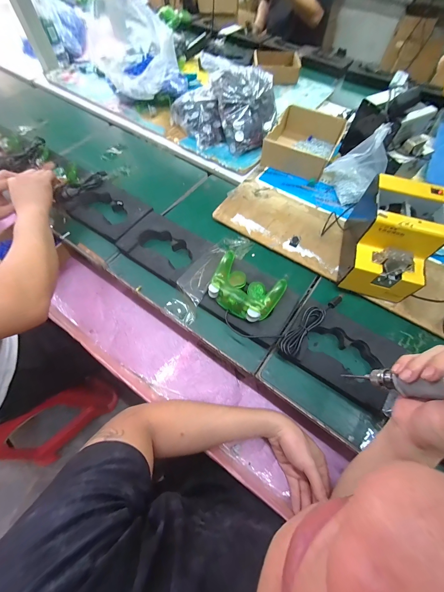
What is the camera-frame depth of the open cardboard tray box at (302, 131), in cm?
69.7
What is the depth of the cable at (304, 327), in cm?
44.6
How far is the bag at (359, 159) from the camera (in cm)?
59.3
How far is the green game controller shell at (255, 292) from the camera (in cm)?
47.3
